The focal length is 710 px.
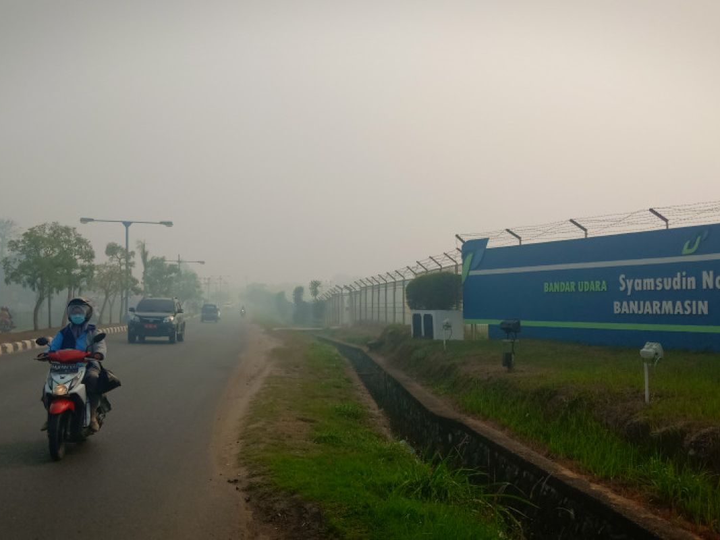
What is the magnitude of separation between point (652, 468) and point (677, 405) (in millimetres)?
1301

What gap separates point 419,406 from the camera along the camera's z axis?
11528 millimetres

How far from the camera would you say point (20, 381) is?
13.9 meters

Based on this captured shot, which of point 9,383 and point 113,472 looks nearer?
point 113,472

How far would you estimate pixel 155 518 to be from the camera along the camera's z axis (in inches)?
217

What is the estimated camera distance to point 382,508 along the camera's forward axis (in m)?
5.52

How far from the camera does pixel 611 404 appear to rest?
8.09 metres

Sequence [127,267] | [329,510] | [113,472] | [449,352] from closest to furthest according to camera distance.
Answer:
1. [329,510]
2. [113,472]
3. [449,352]
4. [127,267]

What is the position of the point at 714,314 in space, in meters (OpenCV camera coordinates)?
(5.91, 0.74, 11.88)

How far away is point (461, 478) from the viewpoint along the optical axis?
291 inches

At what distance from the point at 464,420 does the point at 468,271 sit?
34.8ft

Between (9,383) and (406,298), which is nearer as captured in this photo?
(9,383)

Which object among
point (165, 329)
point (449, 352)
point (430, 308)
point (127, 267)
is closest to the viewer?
point (449, 352)

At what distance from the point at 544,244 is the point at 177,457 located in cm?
1115

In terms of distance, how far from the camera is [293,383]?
14.5 meters

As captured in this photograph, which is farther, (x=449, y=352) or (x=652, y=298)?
(x=449, y=352)

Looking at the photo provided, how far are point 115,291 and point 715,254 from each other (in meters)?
41.8

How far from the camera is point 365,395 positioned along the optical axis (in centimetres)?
1522

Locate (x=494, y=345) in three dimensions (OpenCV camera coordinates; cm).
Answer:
(304, 172, 1608)

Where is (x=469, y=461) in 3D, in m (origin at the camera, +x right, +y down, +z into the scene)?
(1.33, 2.31, 8.55)

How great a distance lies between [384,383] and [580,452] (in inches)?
402

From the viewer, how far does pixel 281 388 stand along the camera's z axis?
44.4ft

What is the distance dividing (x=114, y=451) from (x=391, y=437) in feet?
13.2
